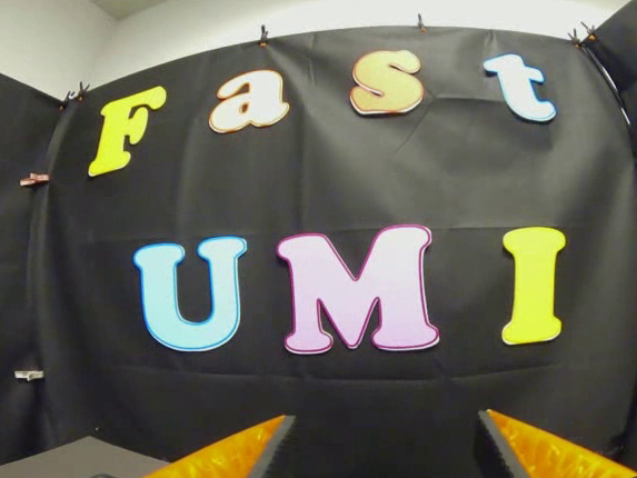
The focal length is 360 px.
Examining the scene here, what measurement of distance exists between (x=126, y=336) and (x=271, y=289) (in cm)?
46.8

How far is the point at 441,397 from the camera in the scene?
0.703 metres

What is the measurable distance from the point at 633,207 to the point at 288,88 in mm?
968

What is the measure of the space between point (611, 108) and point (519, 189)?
469 mm

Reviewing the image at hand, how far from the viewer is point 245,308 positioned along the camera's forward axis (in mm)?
837

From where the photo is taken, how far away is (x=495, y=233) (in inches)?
28.99

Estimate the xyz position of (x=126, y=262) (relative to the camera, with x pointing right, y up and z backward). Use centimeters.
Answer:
(-53.6, -6.0, -90.8)

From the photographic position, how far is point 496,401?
670mm

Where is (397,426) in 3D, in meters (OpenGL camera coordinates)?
(0.164, -0.486, -0.711)

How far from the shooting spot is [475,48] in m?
0.834

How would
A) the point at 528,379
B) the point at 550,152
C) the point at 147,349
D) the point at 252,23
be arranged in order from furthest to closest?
the point at 252,23 > the point at 147,349 > the point at 550,152 > the point at 528,379

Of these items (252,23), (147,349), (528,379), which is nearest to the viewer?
(528,379)

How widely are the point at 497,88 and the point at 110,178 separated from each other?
3.657ft

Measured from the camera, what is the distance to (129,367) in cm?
87.1

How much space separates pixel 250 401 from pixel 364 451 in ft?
1.003

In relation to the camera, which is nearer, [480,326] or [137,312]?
[480,326]

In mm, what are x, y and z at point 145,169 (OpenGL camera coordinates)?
(-500, 233, -941)

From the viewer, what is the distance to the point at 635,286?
2.043ft

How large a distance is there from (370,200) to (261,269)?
309 mm

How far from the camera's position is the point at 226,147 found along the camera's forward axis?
0.917m

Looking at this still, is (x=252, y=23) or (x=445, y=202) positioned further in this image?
(x=252, y=23)

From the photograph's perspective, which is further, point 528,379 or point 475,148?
point 475,148

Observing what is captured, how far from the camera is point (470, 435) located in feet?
2.181
